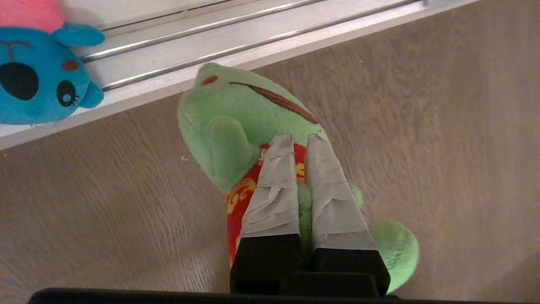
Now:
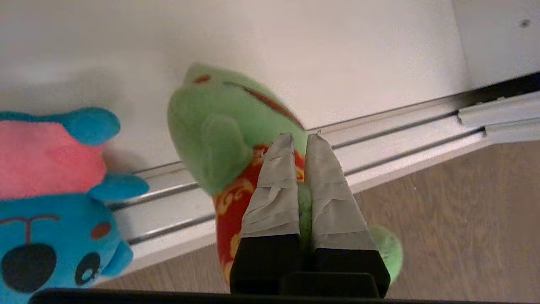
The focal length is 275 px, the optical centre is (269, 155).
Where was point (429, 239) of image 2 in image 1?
[374, 108]
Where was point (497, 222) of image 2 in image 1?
[439, 94]
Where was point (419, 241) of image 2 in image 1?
[364, 109]
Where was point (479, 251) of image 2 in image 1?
[419, 119]
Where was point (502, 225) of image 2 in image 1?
[444, 97]
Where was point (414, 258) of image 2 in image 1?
[358, 124]
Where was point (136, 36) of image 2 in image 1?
out of view
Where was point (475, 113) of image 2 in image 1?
out of view
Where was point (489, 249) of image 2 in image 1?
[428, 118]
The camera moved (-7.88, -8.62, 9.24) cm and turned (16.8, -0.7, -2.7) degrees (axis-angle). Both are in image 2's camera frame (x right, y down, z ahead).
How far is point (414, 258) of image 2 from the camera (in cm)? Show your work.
Match in image 1: (358, 124)
Lens distortion: small
With the camera's turn undone = (358, 124) rotated by (-16.8, 0.7, 2.7) degrees = (362, 210)
Disparity in x = 362 - 414 = -52 px
Pixels from centre = 362 - 269 = 93 px
Depth = (focal length * move right - pixels from centre * move ahead) / disparity = (275 * (-7.88) - 93 * 9.24) / (-52) = (-2167 - 859.32) / (-52) = -3026.32 / (-52) = 58.2 cm
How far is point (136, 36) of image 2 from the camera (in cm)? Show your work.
Match in image 1: out of view, so can't triangulate
Depth by eye: about 28.1 cm
